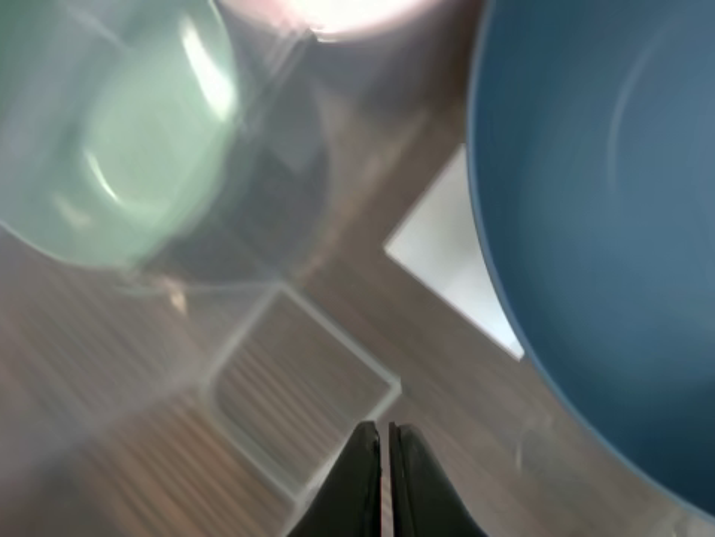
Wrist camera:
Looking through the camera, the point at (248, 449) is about 22.8 centimetres away.
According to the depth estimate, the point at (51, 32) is 23.0 centimetres from the camera.
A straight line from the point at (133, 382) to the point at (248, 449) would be 6.6 centimetres long.
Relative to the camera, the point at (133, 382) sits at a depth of 24.2 centimetres.
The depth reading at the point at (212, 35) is 20.3 centimetres.
